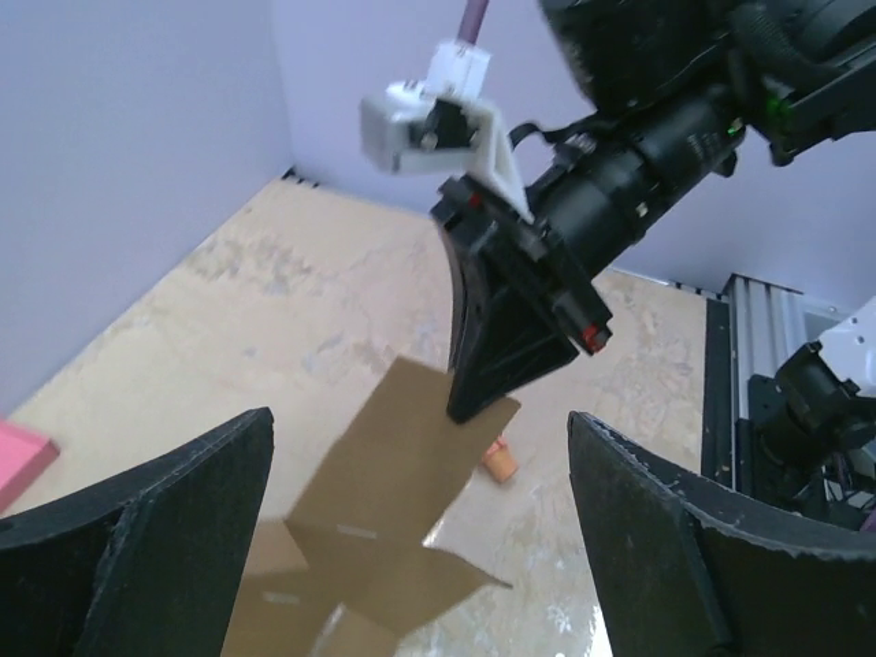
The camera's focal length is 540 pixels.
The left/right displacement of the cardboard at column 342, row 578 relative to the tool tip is 61 mm left.
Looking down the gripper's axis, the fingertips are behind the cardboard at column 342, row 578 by 34 mm.
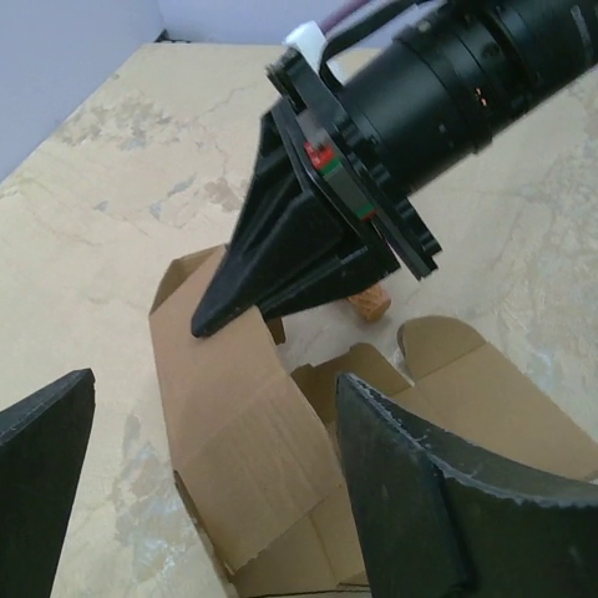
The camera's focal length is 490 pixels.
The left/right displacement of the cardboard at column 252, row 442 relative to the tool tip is 13 mm right.
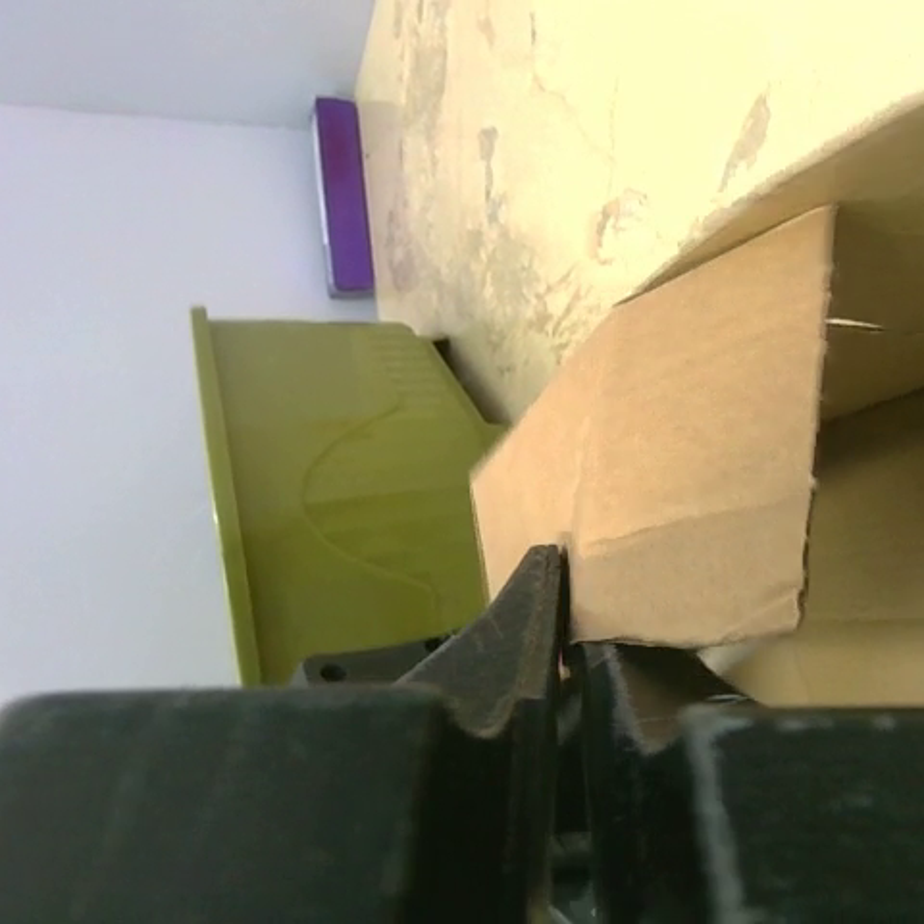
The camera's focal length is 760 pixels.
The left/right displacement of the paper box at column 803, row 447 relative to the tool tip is 30 mm right.
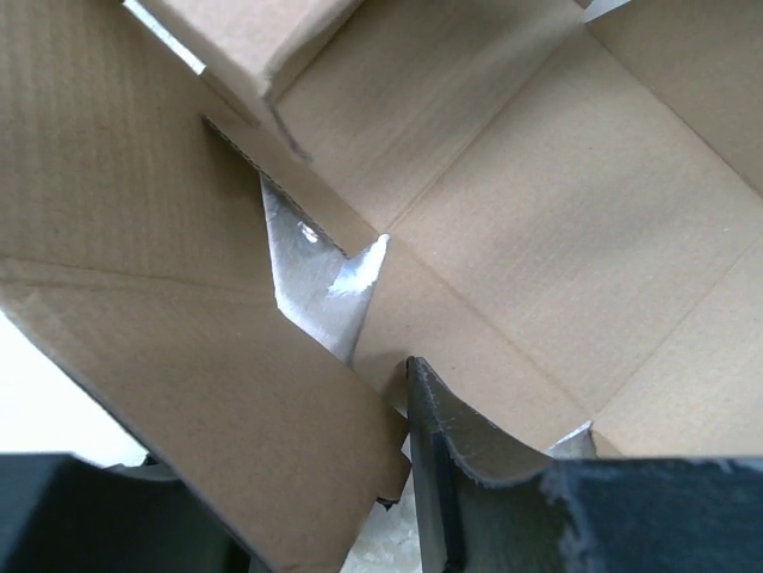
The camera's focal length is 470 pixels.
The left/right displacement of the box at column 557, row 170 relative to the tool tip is 70 mm right.
